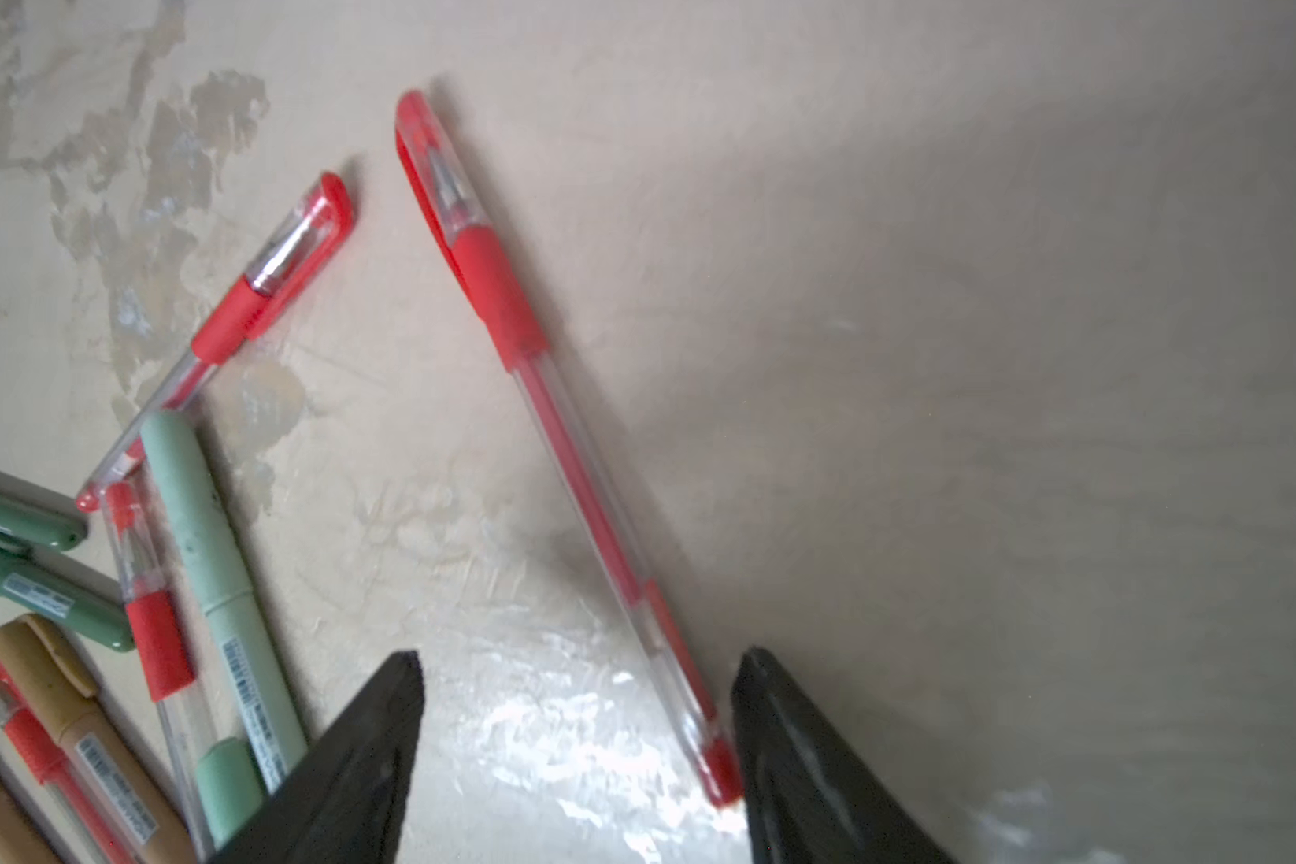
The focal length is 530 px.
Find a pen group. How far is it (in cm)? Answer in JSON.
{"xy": [33, 678], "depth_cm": 19.1}
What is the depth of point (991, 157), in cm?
8.4
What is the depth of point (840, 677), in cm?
9.2
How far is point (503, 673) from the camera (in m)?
0.121
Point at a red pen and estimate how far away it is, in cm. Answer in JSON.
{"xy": [448, 202], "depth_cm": 12.1}
